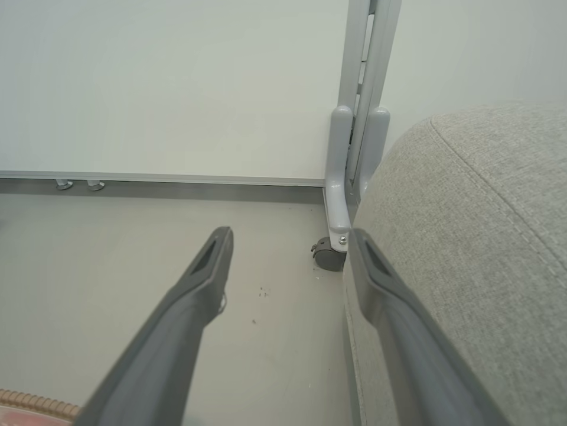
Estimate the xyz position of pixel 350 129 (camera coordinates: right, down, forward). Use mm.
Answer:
(138, -170, 608)

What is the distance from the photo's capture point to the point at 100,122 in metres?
0.632

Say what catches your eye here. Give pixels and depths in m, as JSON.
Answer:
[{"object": "caster", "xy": [329, 258], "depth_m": 0.565}, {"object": "light-grey seat", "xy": [521, 236], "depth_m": 0.138}]

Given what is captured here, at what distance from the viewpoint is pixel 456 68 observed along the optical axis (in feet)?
1.773

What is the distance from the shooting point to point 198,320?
0.259 ft

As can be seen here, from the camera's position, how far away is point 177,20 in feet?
1.707

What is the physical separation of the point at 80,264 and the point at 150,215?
0.635ft

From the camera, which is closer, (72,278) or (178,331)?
(178,331)

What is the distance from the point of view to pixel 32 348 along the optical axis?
0.429m

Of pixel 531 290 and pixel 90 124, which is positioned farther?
pixel 90 124

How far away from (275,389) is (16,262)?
1.970 feet

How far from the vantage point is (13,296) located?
1.673 ft

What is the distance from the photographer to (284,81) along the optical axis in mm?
574

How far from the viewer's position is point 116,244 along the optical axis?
629 millimetres

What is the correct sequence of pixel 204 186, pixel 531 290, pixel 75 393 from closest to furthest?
pixel 531 290
pixel 75 393
pixel 204 186

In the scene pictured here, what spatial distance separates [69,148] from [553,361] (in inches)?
33.70

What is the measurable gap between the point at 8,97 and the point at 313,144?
2.184 ft

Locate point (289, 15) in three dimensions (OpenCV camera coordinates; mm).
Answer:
(10, -338, 512)
